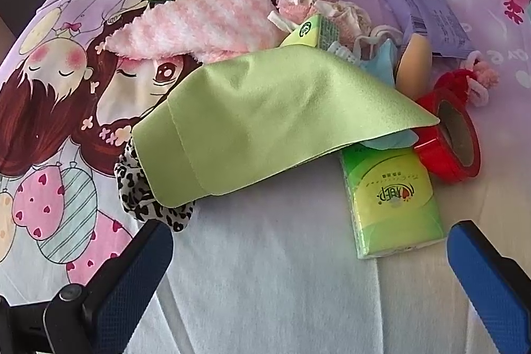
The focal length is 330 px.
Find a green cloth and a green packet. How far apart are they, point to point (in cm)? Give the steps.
Green cloth: at (245, 118), depth ≈ 17.3 cm
Green packet: at (390, 190), depth ≈ 16.9 cm
Offset in the image plane ≈ 8.6 cm
Depth offset = 17.3 - 16.9 = 0.4 cm
Total distance = sqrt(offset in the image plane^2 + depth offset^2) = sqrt(8.6^2 + 0.4^2) = 8.6 cm
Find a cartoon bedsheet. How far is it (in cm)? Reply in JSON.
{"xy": [269, 340], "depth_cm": 15.0}
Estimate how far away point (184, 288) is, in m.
0.164
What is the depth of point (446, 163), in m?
0.172
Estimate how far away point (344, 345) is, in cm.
14.8
